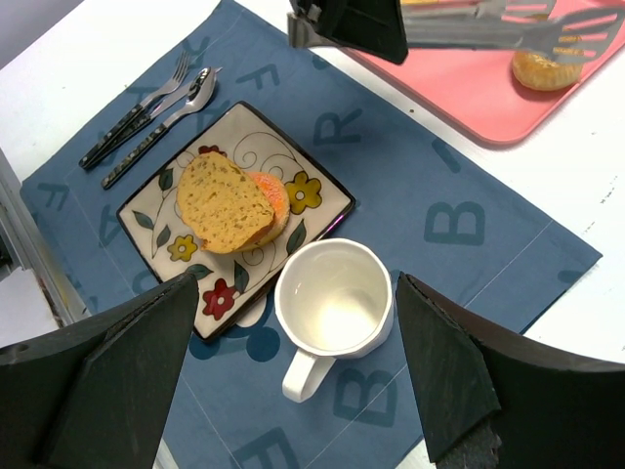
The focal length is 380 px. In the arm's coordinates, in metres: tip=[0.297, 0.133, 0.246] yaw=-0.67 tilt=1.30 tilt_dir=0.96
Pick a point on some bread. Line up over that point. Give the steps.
Bread: at (225, 205)
Spot straight below the gripper: (359, 352)
Offset right in the picture ~ -0.115 m
Offset up in the picture ~ 0.129 m
Picture right, in the arm's axes = (cos(yaw), sin(yaw)) = (cos(-0.67), sin(-0.67)) = (0.784, -0.621)
Picture up, in the arm's axes = (-sin(yaw), cos(yaw)) = (0.621, 0.784)
Move = offset right * picture right + offset up * picture up = -0.115 * (0.784, -0.621) + 0.129 * (0.621, 0.784) = (-0.010, 0.173) m
New position = tip + move = (0.297, 0.133) + (-0.010, 0.173) = (0.287, 0.306) m
Distance to move = sqrt((-0.010)**2 + 0.173**2) = 0.173 m
Lined up to begin with (within 0.02 m)? 0.173 >= 0.02, so no
